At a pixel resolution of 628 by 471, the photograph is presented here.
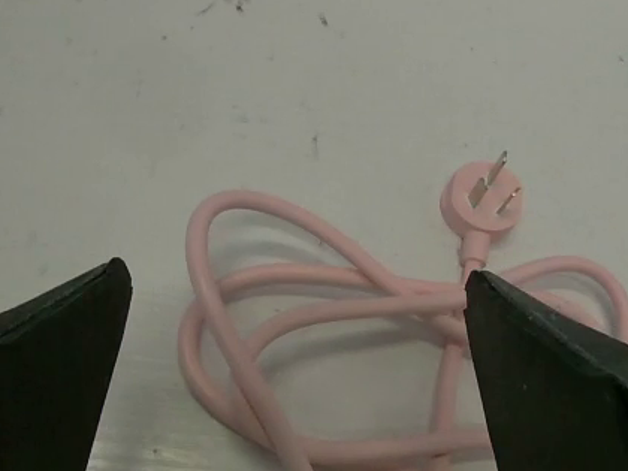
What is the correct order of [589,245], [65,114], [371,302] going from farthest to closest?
1. [589,245]
2. [65,114]
3. [371,302]

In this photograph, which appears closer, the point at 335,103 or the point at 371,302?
the point at 371,302

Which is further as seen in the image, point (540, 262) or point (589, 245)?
point (589, 245)

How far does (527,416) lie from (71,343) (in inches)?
3.48

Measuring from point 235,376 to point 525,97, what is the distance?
0.240 meters

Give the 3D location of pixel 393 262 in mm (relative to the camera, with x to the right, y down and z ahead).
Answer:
(35, 12, 258)

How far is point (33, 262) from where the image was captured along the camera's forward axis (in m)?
0.224

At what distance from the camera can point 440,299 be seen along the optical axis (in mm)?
228

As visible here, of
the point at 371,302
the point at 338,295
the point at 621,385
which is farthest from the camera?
the point at 338,295

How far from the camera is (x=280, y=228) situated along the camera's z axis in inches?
10.01

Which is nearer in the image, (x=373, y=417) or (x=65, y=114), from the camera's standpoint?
(x=373, y=417)

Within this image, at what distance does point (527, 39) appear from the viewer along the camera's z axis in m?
0.357

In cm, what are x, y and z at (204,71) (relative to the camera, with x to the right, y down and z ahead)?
(-5.5, -8.2, 29.0)

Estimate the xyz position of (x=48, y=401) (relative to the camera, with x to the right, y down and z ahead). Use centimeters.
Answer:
(-4.9, 3.0, 10.8)

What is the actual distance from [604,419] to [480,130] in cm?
25.0

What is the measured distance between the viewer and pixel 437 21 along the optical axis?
13.65 inches

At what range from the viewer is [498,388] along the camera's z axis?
0.123 meters

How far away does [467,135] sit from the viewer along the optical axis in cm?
30.5

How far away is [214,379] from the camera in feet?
0.708

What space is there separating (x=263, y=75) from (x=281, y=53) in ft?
0.066

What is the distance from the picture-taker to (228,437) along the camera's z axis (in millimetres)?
209

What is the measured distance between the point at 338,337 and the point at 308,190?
70 millimetres

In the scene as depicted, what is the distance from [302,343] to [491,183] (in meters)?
0.115
